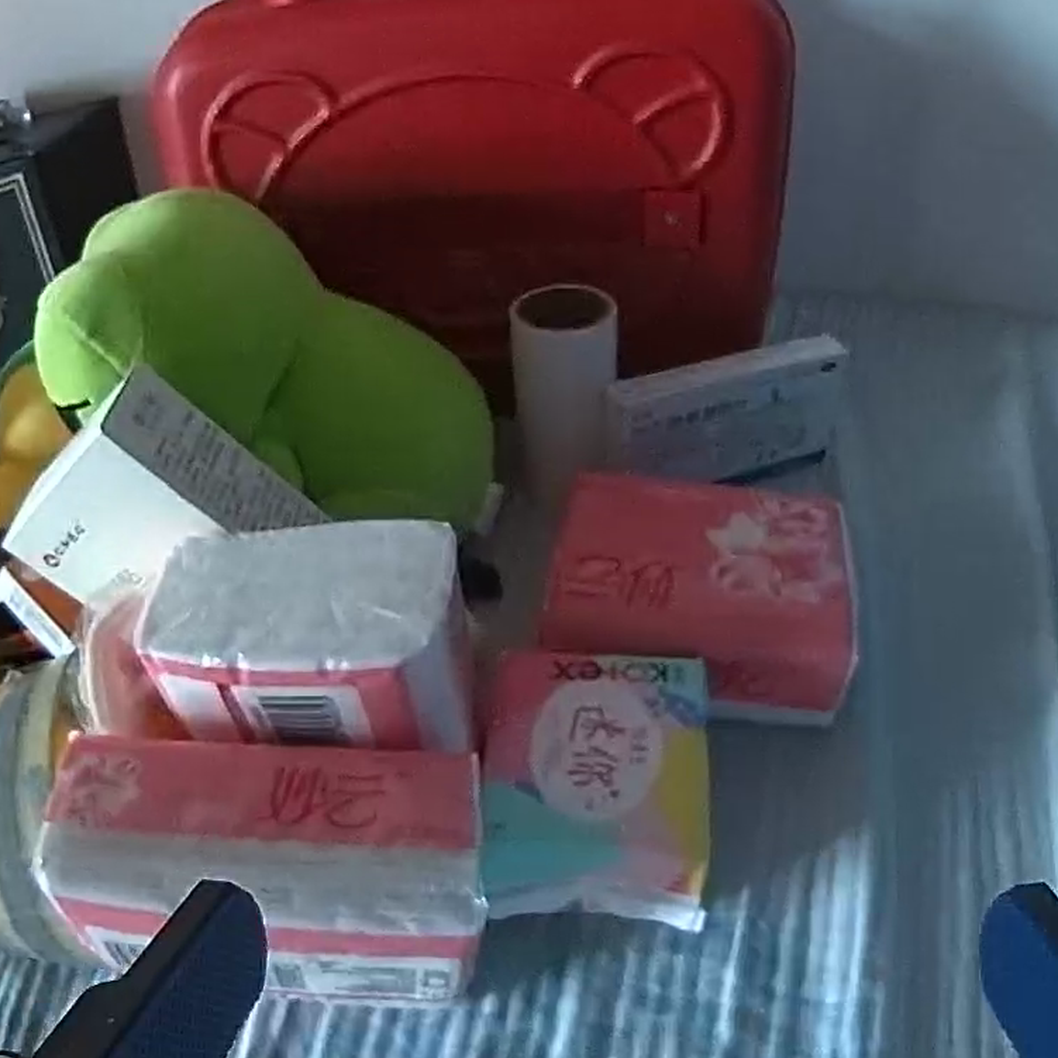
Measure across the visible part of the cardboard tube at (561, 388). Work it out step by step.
Real size: about 4.3 cm
Edges: (514, 391), (614, 385)
Apparent size = sqrt((614 - 514)^2 + (391 - 385)^2) = 100 px
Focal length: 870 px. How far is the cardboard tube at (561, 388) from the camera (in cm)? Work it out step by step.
Distance from the camera = focal length * real size / apparent size = 870 * 4.3 / 100 = 37.4 cm
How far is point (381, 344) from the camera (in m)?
0.315
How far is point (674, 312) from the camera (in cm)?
38.4
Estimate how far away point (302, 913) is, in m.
0.196
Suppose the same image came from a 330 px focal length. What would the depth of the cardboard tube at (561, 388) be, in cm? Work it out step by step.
Distance from the camera = focal length * real size / apparent size = 330 * 4.3 / 100 = 14.2 cm
